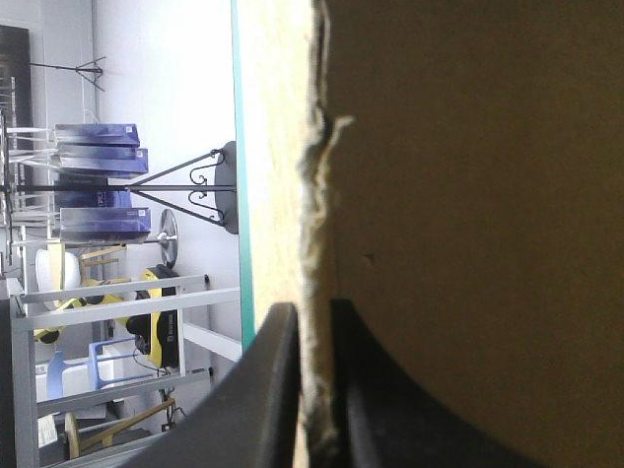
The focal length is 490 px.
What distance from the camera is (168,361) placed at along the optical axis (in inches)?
110.02

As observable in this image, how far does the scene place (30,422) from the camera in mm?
1497

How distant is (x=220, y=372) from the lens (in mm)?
2567

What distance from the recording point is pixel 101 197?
219.7 cm

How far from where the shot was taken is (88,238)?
2087 mm

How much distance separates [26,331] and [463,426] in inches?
68.76

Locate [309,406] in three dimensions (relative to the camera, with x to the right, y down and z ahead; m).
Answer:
(-0.001, 0.032, 0.092)

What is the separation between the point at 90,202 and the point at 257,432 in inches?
91.32

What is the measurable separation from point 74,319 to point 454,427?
1.743 metres

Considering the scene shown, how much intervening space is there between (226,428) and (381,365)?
0.030 m

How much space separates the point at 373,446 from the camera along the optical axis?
0.063m

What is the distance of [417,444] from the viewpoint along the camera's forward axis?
64mm

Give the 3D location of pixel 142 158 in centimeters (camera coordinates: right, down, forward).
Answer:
(-79.2, -35.6, 226.6)

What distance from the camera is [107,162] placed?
2.189 metres

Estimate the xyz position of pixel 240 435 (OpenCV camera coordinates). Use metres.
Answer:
(-0.010, 0.027, 0.067)

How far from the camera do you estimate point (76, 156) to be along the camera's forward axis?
214.3cm

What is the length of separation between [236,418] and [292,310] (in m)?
0.040
